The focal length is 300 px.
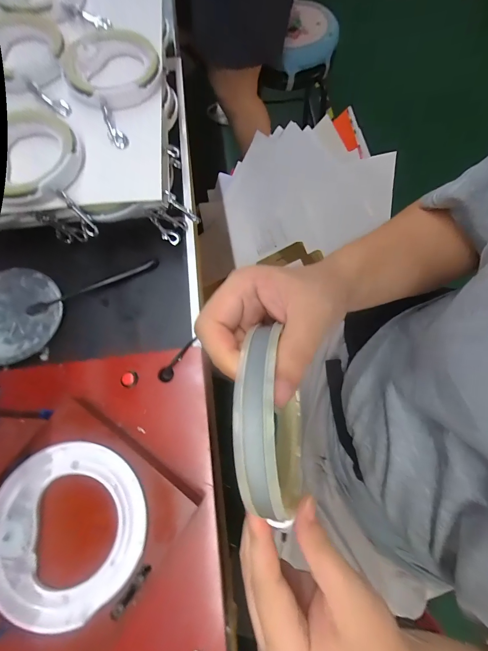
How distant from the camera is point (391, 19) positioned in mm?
720

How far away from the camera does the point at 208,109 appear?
139.6 cm

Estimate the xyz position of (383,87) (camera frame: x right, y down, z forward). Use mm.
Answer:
(447, -765, 963)

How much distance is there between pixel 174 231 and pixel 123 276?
9.7 cm

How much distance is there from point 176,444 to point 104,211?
28.9 cm

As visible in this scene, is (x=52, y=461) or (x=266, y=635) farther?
(x=52, y=461)

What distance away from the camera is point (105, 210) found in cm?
36.7

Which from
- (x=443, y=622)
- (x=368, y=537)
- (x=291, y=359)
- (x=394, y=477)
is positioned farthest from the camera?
(x=443, y=622)

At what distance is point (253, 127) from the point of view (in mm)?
1020

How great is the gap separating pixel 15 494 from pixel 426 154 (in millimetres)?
1709

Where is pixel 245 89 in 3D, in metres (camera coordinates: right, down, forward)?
(0.006, -0.696, 0.883)

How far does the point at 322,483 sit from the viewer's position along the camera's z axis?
1.598 ft

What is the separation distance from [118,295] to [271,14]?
888mm

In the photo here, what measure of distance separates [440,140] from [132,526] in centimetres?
165.6

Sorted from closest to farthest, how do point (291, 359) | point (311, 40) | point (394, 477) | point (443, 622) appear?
point (291, 359)
point (394, 477)
point (443, 622)
point (311, 40)

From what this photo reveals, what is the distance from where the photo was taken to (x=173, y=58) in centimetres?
54.8

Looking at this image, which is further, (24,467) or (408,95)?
(408,95)

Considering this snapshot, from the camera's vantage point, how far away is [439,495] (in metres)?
0.28

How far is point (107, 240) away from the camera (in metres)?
0.44

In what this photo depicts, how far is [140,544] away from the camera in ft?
0.83

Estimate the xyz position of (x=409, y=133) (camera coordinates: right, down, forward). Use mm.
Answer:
(660, -764, 1195)

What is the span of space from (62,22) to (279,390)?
2.099 feet
